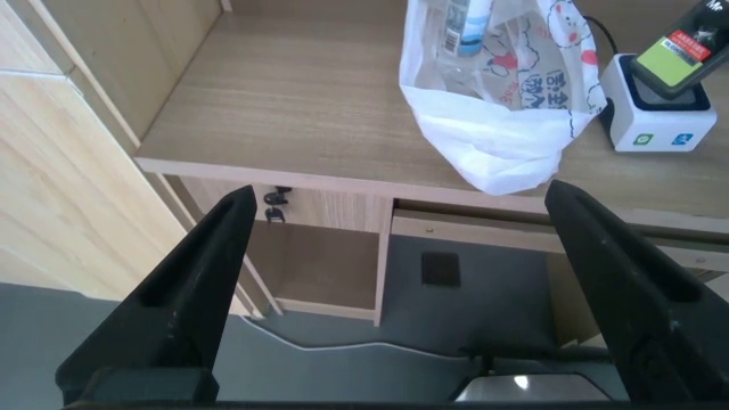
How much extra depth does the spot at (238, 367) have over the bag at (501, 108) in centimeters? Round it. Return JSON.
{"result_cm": 61}
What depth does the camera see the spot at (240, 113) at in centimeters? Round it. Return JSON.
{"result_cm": 49}
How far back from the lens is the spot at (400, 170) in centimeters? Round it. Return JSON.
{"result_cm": 44}
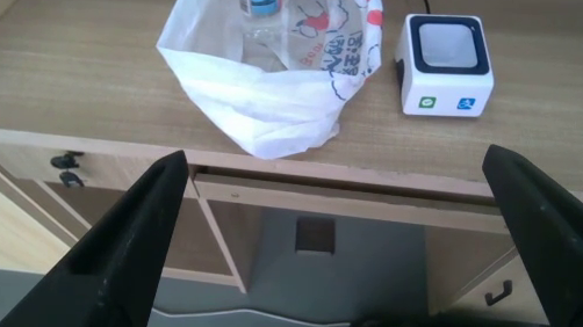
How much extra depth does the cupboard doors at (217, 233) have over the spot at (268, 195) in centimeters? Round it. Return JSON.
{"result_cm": 17}
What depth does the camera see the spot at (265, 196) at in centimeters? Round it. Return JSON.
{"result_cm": 53}
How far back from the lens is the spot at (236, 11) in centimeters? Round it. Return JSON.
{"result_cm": 51}
